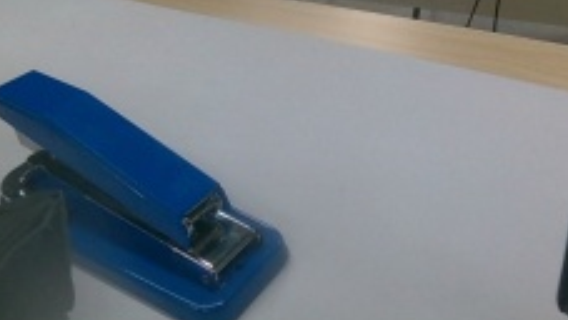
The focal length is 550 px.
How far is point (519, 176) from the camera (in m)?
0.238
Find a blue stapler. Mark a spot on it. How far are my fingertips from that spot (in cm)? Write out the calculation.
Where the fingertips would meet: pixel (307, 208), depth ≈ 11.2 cm
Blue stapler: pixel (163, 238), depth ≈ 19.9 cm
Forward = object depth - fingertip depth = 19.9 - 11.2 = 8.7 cm
Right of the fingertips ≈ -4.6 cm
Down from the fingertips ≈ 1.6 cm
Straight-line distance = √(forward² + right² + down²) = √(8.7² + (-4.6)² + 1.6²) = 10.0 cm
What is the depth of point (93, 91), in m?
0.338
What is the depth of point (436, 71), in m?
0.317
